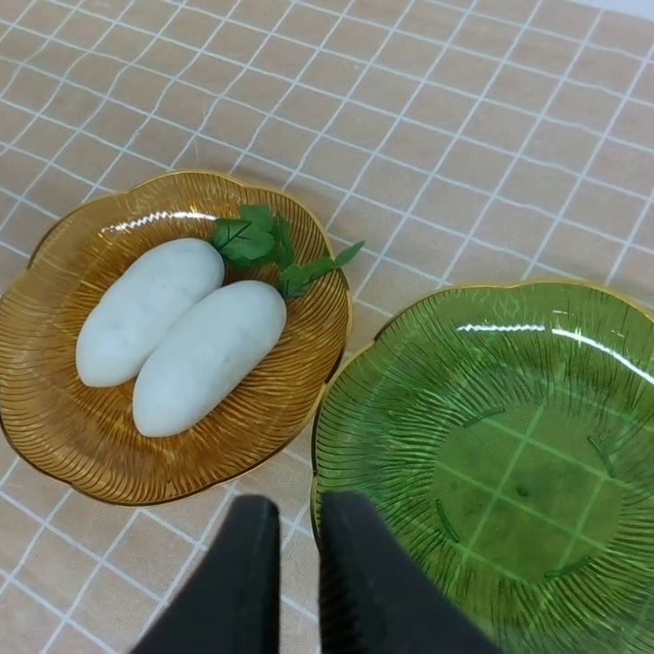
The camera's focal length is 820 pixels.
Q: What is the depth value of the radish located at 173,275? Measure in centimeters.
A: 52.0
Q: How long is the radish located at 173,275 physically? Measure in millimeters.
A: 122
